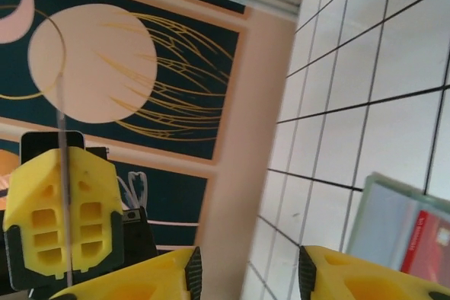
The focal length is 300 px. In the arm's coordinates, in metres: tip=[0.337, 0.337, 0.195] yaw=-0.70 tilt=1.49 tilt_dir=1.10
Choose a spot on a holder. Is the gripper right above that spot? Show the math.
Holder: pixel (388, 220)
Going straight down, the gripper lands: right of the picture
Gap right in the picture ≈ -0.087 m
Gap up in the picture ≈ 0.115 m
Picture right, in the arm's axes = (cos(yaw), sin(yaw)) = (cos(-0.70), sin(-0.70)) = (0.765, -0.644)
Picture up, in the arm's axes = (-sin(yaw), cos(yaw)) = (0.644, 0.765)
Move = gap right × picture right + gap up × picture up = -0.087 × (0.765, -0.644) + 0.115 × (0.644, 0.765) = (0.008, 0.144) m
New position = tip + move = (0.337, 0.337) + (0.008, 0.144) = (0.345, 0.481) m
Distance to move = √(0.008² + 0.144²) = 0.144 m
Lined up (within 0.02 m)? 0.144 ≥ 0.02, so no
